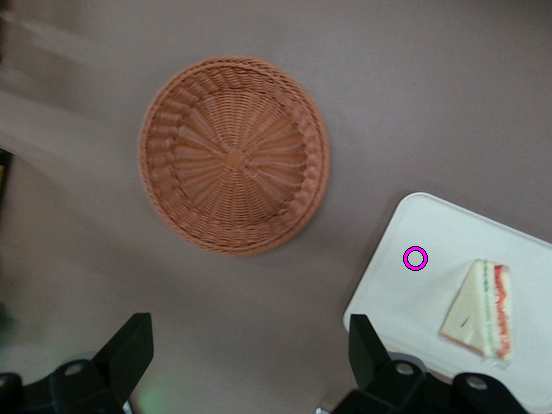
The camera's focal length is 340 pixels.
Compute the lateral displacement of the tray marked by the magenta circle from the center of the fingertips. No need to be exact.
9 inches right
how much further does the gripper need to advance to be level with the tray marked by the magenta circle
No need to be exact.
14 inches
